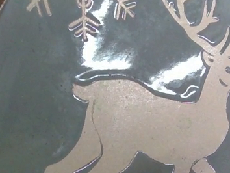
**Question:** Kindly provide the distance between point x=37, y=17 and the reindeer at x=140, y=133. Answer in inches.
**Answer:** Estimated: 2.3in.

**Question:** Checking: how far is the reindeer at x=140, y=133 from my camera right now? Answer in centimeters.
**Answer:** The reindeer at x=140, y=133 sits about 10.5cm away.

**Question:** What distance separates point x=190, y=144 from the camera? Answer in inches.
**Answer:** Looks like 4.5in.

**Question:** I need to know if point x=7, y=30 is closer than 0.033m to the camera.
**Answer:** Nope.

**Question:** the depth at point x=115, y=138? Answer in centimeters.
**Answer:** 10.0cm, roughly.

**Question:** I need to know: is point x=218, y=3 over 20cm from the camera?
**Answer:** Nope.

